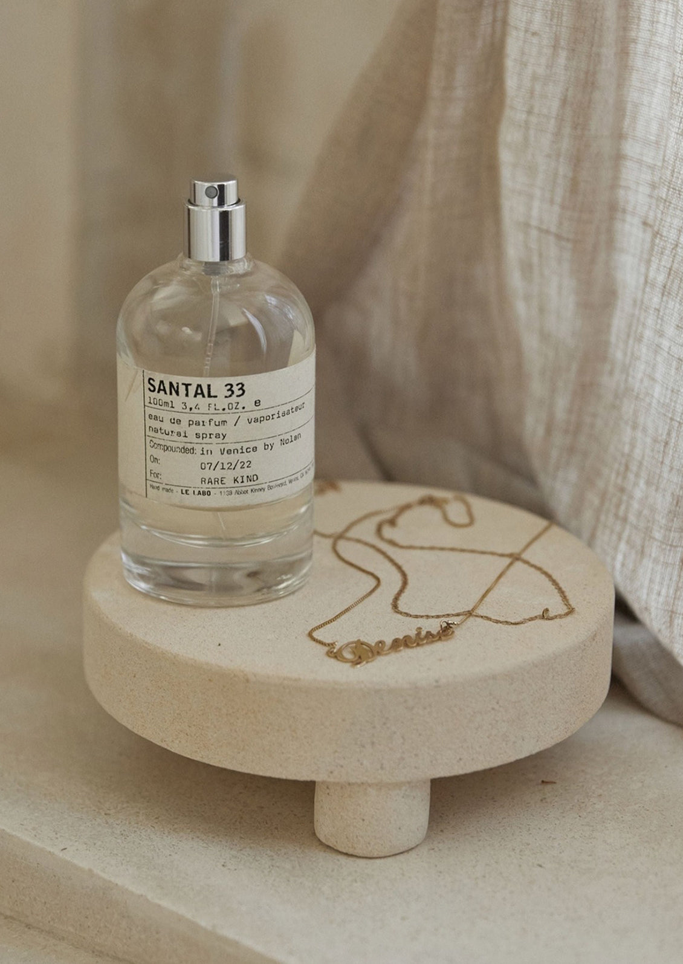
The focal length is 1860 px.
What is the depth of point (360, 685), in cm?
56.5
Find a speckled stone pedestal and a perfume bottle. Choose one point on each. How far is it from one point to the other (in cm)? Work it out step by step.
Speckled stone pedestal: at (401, 667), depth ≈ 57.5 cm
Perfume bottle: at (215, 419), depth ≈ 58.8 cm
Difference across the image ≈ 9.7 cm
Depth difference = 58.8 − 57.5 = 1.3 cm
Total distance = √(difference across the image² + depth difference²) = √(9.7² + 1.3²) = 9.8 cm
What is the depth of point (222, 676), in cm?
57.2
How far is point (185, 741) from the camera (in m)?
0.586
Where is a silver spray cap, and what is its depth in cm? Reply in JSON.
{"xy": [215, 221], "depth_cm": 57.9}
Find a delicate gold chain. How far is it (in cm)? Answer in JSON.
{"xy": [446, 620], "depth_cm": 60.6}
